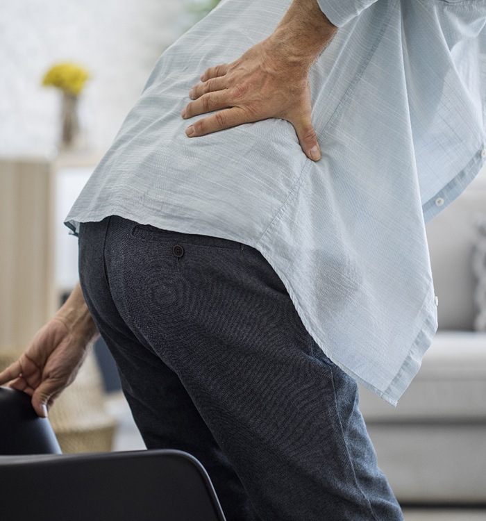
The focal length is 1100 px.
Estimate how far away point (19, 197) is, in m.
3.02
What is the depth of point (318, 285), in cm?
148.5
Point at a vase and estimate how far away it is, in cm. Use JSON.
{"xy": [69, 120], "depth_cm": 356.6}
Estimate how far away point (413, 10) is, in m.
1.54
